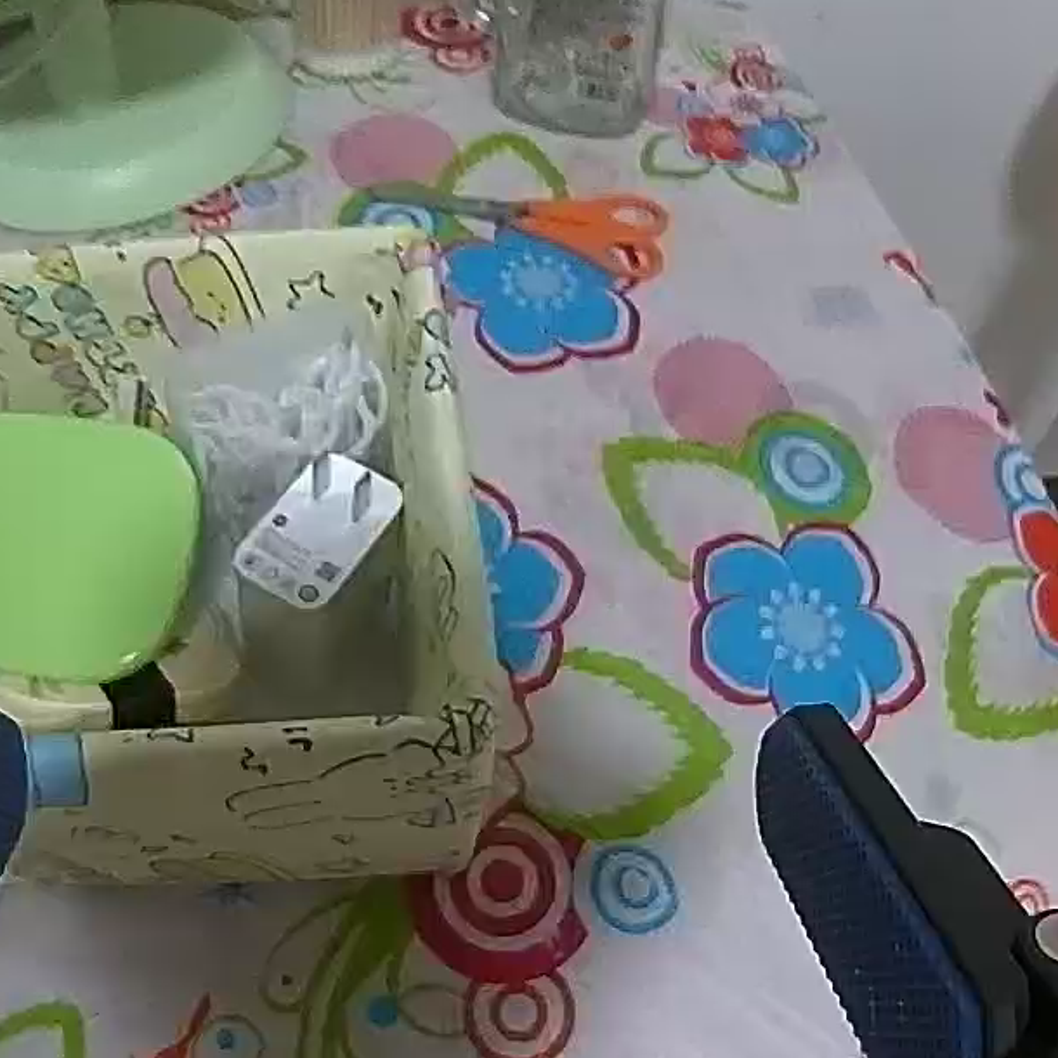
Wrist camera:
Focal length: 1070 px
[request] Is the white charger plug narrow enough for the jaws at an opening of 1 cm? (Y/N)
[reply] N
[request] The white charger plug is the destination. Which way should the green rounded case seen at 42,535 be pushed: left or right?
[reply] right
[request] So in this shot, is the green rounded case seen at 42,535 right or left of the yellow cartoon-print storage box seen at 259,803?
[reply] left
